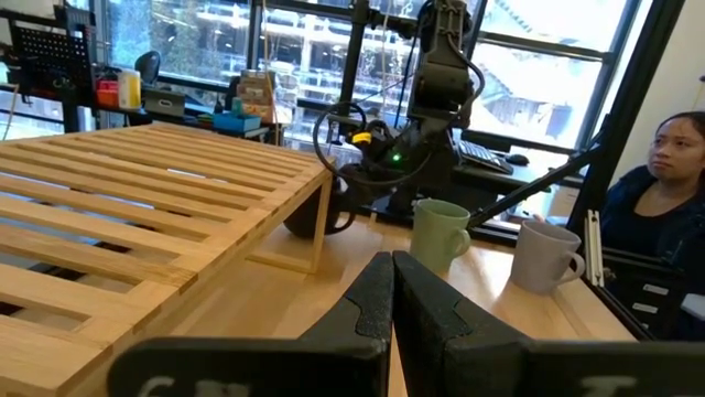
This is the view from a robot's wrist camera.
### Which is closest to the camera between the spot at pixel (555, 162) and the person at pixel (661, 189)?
the person at pixel (661, 189)

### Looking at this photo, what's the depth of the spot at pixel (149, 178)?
Looks like 28.3 centimeters.

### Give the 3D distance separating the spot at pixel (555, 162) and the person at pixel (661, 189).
246.0 centimeters

